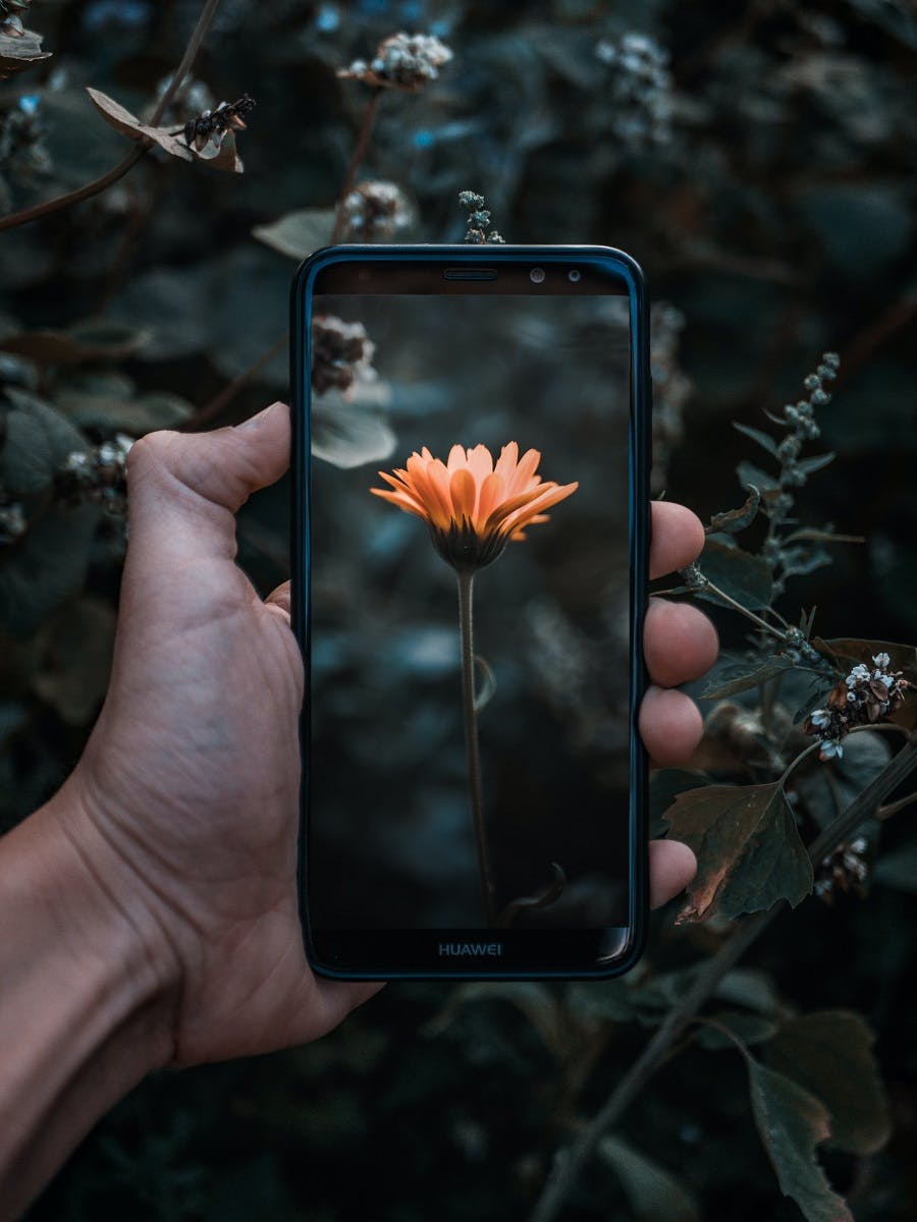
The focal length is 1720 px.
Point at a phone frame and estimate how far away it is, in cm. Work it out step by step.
Location: (638, 604)
Endpoints: (461, 250), (491, 977)
Size in pixels = √((491 - 461)² + (977 - 250)²) = 728 px
True size ≈ 14.4 cm
Distance from the camera = focal length · true size / size in pixels = 1720 · 14.4 / 728 = 34.0 cm
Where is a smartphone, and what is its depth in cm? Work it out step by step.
Location: (469, 611)
Endpoints: (469, 251), (475, 978)
Size in pixels = √((475 - 469)² + (978 - 251)²) = 727 px
True size ≈ 16.6 cm
Distance from the camera = focal length · true size / size in pixels = 1720 · 16.6 / 727 = 39.3 cm
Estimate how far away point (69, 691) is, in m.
0.378
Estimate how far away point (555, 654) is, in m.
0.522
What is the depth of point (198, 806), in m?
0.325
